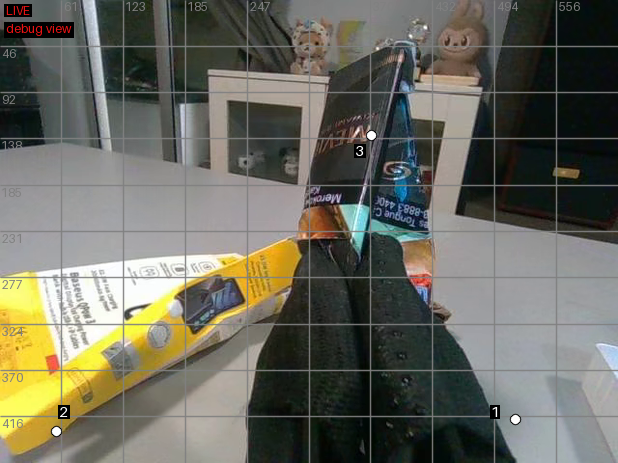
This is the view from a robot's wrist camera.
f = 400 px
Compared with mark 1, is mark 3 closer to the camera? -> yes
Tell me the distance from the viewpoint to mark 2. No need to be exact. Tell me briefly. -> Its depth is about 176 mm.
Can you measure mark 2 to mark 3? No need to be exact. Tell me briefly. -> 190 mm
